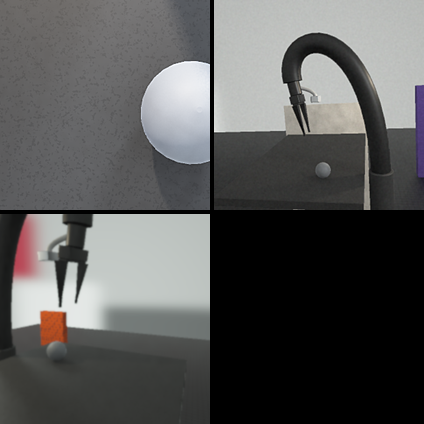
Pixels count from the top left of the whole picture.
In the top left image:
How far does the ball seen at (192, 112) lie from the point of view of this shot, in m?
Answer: Depth: 0.220 metres.
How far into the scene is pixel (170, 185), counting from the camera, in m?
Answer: Estimated at 0.273 metres.
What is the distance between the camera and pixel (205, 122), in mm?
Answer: 220 millimetres or so.
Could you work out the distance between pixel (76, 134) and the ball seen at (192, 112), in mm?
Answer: It comes to 85 millimetres.
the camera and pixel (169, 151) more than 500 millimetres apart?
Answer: No
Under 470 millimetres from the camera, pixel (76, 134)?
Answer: Yes
